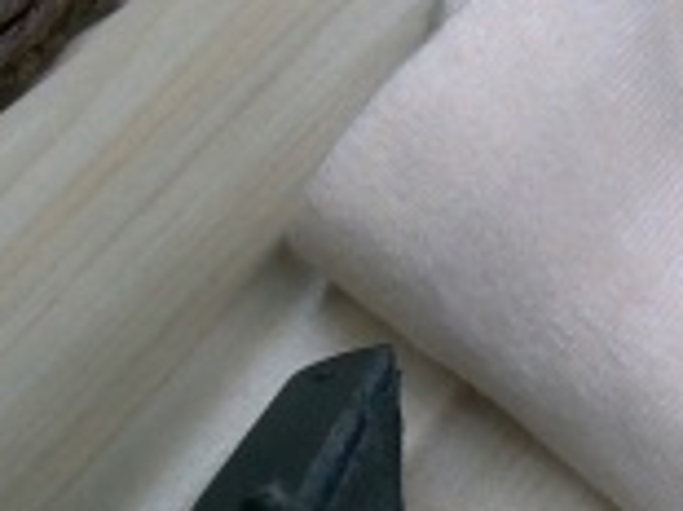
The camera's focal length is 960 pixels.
Let me know the depth of pixel (x=482, y=59). Answer in cm. Leave out the unit.
9.3

Need depth of pixel (x=174, y=248) from the camera. Answer in cm. Leave out the unit.
13.0

How far does the camera sit from pixel (x=517, y=455), in cm? Leave out the unit.
11.0

Range to pixel (x=345, y=182), in cm? Leave out the unit.
9.3

How far into the scene is pixel (x=345, y=63), counting from the camera, in cm? Leave out the unit.
14.2

For this image, is pixel (x=169, y=416) less than 20cm away from the camera?
yep

